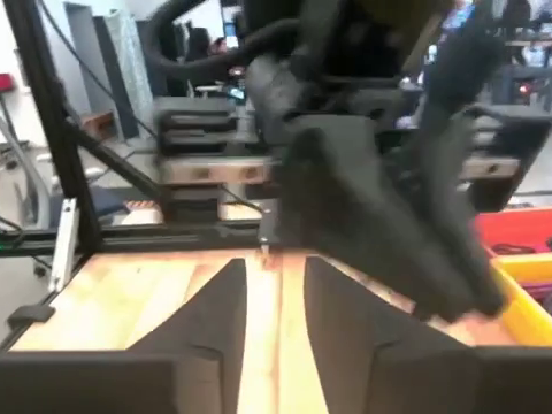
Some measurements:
**To reach the yellow basket at <535, 329>, how far do I go left or right, up or down, forward or back (m)?**
Right: 0.256 metres, down: 0.164 metres, forward: 0.181 metres

